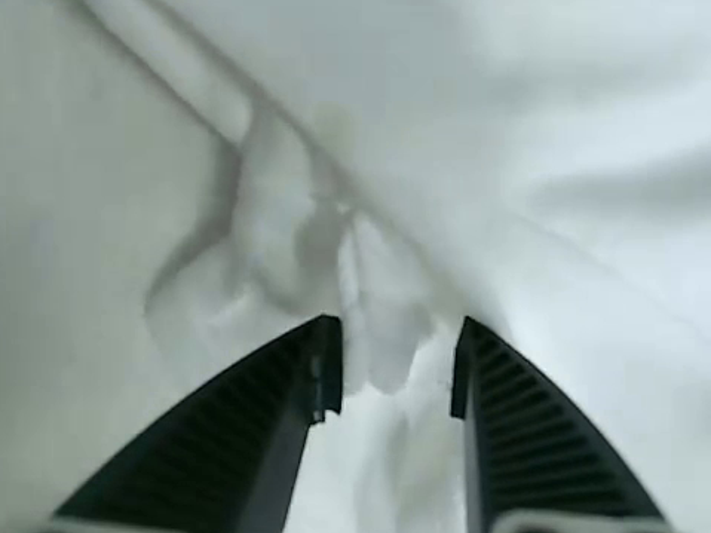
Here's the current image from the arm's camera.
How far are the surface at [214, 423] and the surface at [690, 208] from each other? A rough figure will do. 4 in.
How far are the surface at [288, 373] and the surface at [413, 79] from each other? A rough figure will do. 2 in.
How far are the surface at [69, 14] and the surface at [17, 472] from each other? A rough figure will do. 4 in.
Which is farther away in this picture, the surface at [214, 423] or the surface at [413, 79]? The surface at [413, 79].
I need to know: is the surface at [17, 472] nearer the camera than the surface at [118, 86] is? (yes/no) No.
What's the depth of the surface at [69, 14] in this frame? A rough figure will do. 5 in.
